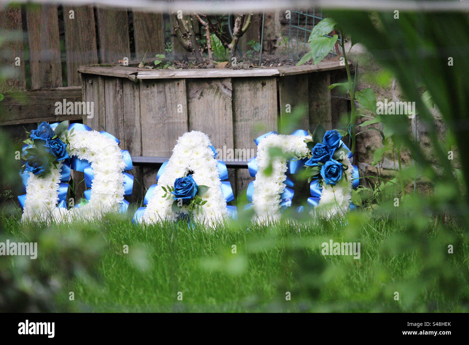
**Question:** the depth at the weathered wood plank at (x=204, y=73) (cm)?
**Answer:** 165 cm

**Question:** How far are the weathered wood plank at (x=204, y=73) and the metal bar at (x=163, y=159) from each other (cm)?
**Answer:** 29 cm

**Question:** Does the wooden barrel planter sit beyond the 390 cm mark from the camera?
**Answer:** no

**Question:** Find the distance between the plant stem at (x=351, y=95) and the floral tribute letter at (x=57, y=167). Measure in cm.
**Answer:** 88 cm

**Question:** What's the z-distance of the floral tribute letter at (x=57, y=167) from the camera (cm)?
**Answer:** 165 cm

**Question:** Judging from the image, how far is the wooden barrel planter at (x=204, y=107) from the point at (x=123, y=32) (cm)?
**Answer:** 46 cm

